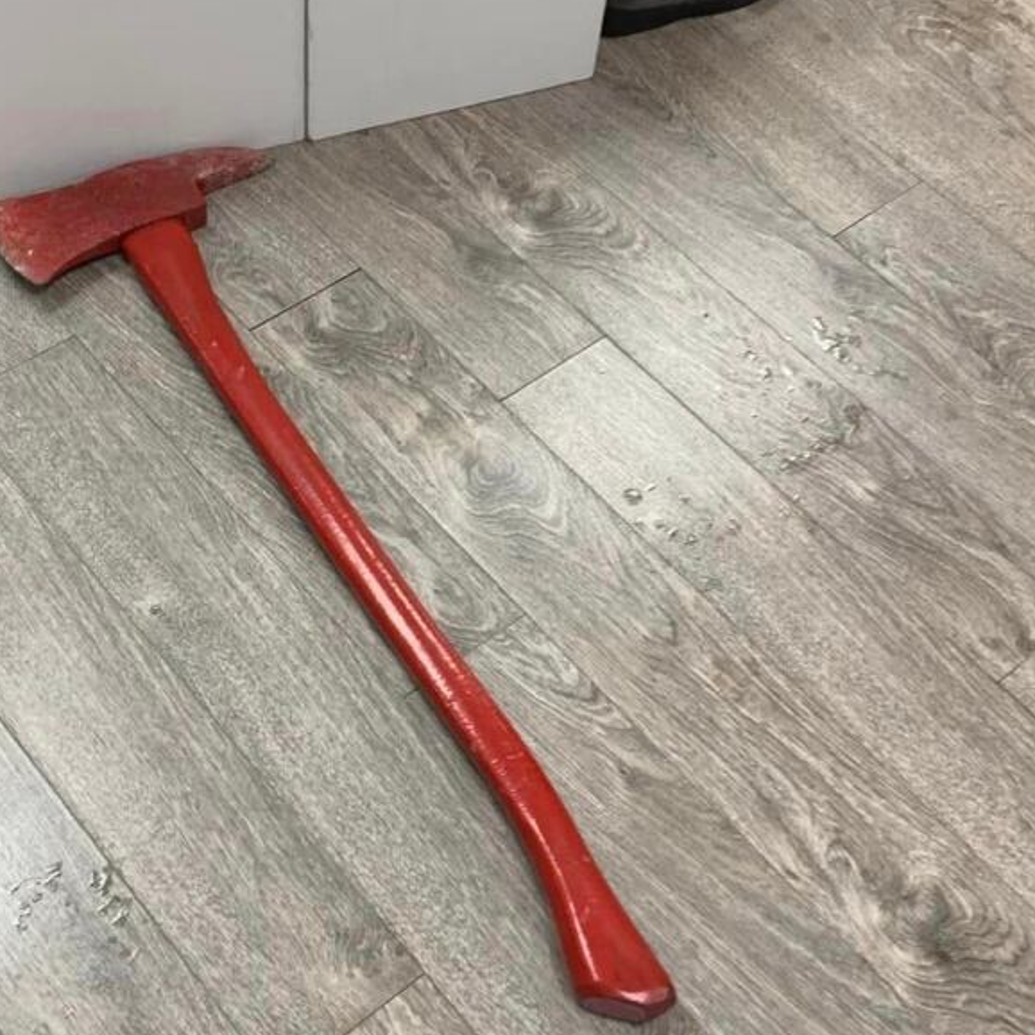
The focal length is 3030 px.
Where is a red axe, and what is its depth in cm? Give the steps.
Position in the image: (333, 520)
Edges: (90, 176), (663, 1007)
Span in pixels = sqrt((663 - 90)^2 + (1007 - 176)^2) = 1009 px
Physical span ≈ 78.4 cm
Depth = focal length * physical span / span in pixels = 3030 * 78.4 / 1009 = 235.4 cm
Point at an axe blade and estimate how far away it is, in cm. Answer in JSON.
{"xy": [110, 206], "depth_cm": 256.1}
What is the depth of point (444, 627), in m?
2.331
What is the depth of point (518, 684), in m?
2.301
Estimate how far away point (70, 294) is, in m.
2.536
